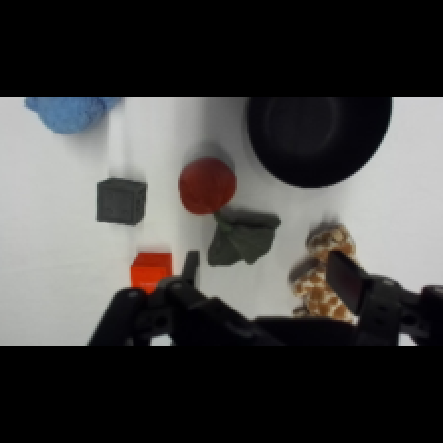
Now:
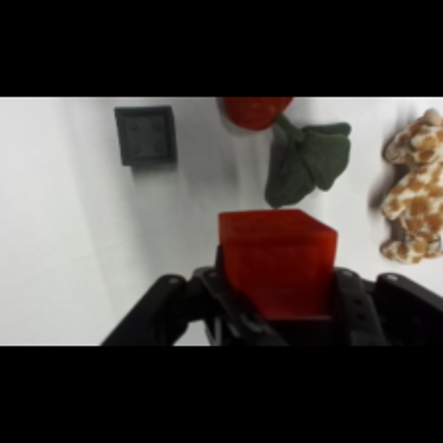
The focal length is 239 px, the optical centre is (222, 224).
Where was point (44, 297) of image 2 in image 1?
[27, 288]
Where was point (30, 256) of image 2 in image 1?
[23, 257]
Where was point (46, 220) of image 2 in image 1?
[40, 236]
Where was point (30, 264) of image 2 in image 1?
[22, 263]
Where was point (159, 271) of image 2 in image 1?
[116, 290]
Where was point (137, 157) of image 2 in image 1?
[108, 216]
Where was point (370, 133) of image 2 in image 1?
[299, 226]
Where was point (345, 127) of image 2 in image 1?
[275, 221]
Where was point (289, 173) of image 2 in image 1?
[221, 247]
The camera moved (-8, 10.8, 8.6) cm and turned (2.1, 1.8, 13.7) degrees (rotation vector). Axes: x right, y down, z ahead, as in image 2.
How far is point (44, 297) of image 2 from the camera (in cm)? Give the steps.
Match in image 1: (27, 288)
Lens distortion: small
With the camera's turn undone = (27, 288) rotated by (-2.1, -1.8, -13.7) degrees = (34, 347)
Disparity in y = 347 - 297 = 50 px
Pixels from centre = 347 - 224 = 123 px
Depth = (focal length * move down - pixels from centre * move ahead) / disparity = (239 * 10.8 - 123 * 8.6) / 50 = (2581.2 - 1057.8) / 50 = 1523.4 / 50 = 30.5 cm
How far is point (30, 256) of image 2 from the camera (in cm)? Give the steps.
Match in image 1: (23, 257)
Lens distortion: small
With the camera's turn undone = (23, 257) rotated by (-2.1, -1.8, -13.7) degrees = (23, 316)
Disparity in y = 316 - 256 = 60 px
Pixels from centre = 316 - 224 = 92 px
Depth = (focal length * move down - pixels from centre * move ahead) / disparity = (239 * 10.8 - 92 * 8.6) / 60 = (2581.2 - 791.2) / 60 = 1790 / 60 = 29.8 cm
